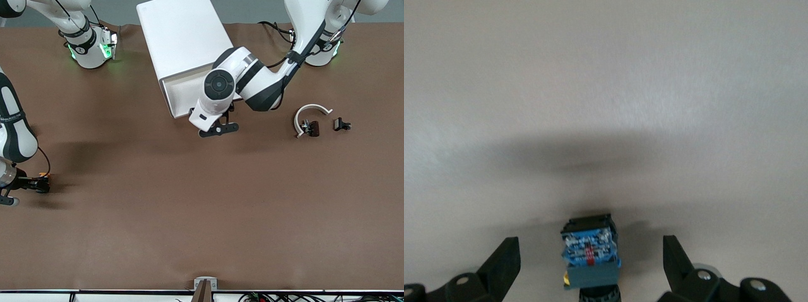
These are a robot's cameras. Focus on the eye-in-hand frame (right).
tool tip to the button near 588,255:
1.2 cm
